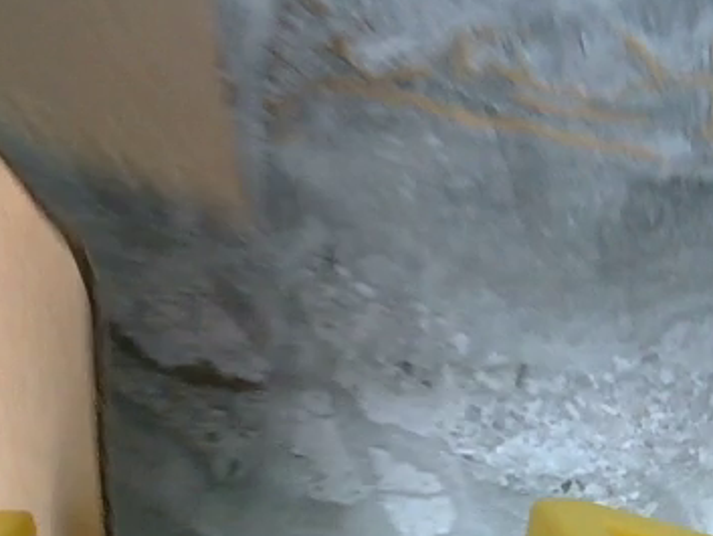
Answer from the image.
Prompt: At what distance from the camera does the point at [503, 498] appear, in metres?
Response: 0.129 m

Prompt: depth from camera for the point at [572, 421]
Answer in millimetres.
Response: 125 mm

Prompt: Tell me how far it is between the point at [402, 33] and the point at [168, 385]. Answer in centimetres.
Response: 7.9 cm

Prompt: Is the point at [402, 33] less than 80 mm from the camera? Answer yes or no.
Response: no

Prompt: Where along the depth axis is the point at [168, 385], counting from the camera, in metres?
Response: 0.151 m

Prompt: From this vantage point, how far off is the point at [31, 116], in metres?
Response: 0.161 m

